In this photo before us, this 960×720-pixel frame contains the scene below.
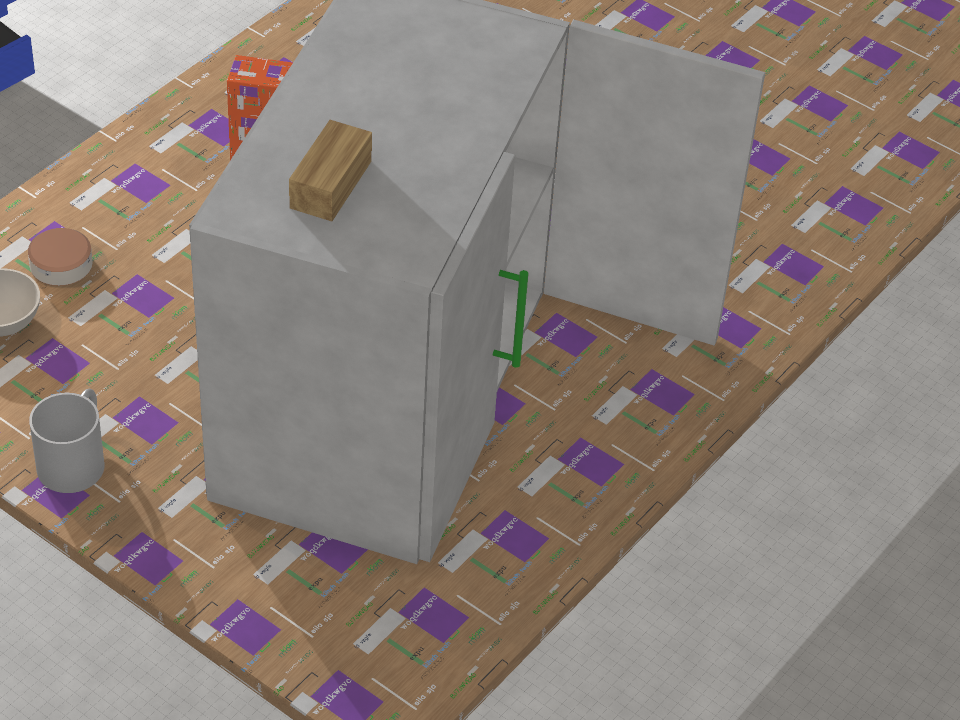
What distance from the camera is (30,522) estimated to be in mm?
2809

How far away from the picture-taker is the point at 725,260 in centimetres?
293.9

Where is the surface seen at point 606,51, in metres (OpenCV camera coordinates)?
(0.155, -0.378, 2.773)

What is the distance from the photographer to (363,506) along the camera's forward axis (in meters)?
2.734

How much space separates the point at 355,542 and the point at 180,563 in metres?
0.215

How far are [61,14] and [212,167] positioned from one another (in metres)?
1.345

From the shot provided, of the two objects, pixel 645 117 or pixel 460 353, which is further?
pixel 645 117

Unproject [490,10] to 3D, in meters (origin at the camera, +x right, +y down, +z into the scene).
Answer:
(0.013, -0.429, 2.778)

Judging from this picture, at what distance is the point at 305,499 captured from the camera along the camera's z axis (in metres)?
2.763

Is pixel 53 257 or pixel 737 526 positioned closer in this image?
pixel 53 257

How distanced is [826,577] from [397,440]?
46.69 inches

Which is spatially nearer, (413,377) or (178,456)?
(413,377)

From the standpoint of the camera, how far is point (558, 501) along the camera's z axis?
2.858 meters

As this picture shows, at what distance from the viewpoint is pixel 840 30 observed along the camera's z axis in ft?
11.605

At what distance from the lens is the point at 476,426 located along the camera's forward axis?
9.278 ft

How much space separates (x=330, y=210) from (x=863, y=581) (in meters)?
1.431

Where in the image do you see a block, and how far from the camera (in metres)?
(330,170), 2.501 metres

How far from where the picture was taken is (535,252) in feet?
10.000
